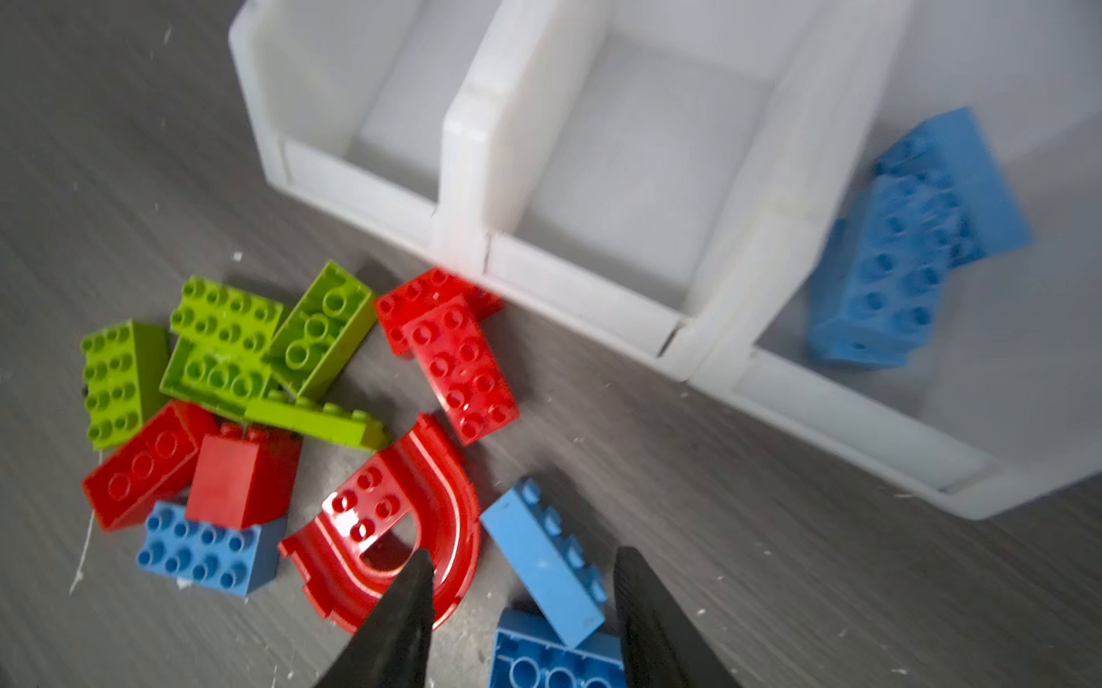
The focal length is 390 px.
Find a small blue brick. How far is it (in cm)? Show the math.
Pixel: (227, 560)
Edge pixels: (146, 532), (278, 559)
Size in pixels = √((278 - 146)² + (559 - 532)²) = 135 px
True size ≈ 6.8 cm
Distance from the camera = focal length × true size / size in pixels = 390 × 6.8 / 135 = 19.6 cm
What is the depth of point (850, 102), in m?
0.129
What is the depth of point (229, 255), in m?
0.243
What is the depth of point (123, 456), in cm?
20.6
